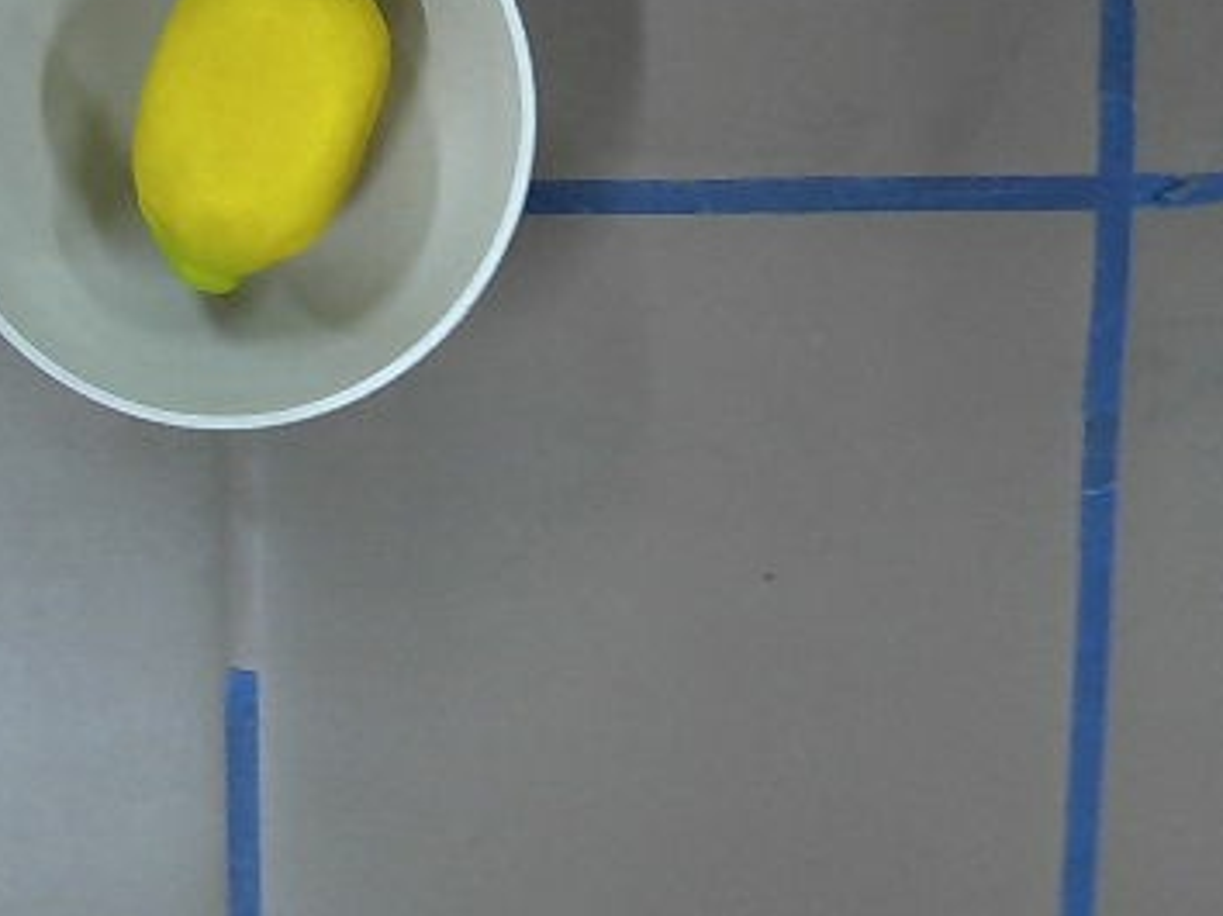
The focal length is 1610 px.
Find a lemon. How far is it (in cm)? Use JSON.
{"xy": [267, 67], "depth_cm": 39.8}
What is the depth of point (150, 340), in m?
0.431
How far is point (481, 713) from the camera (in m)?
0.472
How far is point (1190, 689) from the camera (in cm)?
46.3
